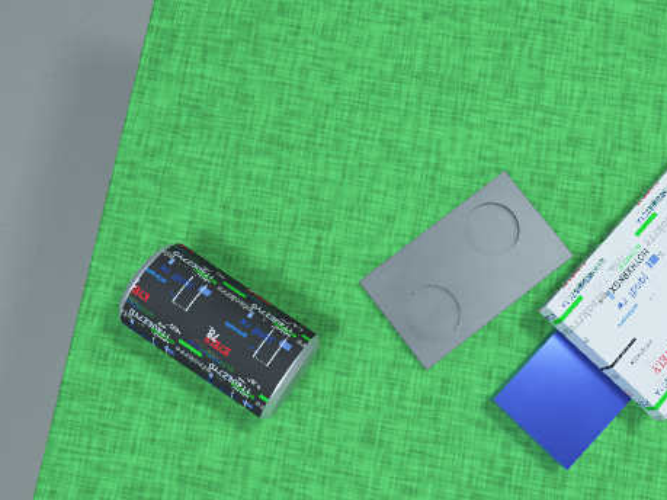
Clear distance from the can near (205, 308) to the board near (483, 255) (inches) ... 1.9
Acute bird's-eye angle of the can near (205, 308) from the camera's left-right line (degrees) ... 34
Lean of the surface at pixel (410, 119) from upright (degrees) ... 90
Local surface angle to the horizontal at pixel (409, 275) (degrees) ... 0
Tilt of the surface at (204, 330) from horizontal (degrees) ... 7
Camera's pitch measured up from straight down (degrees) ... 9
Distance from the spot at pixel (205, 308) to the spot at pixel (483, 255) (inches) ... 7.9
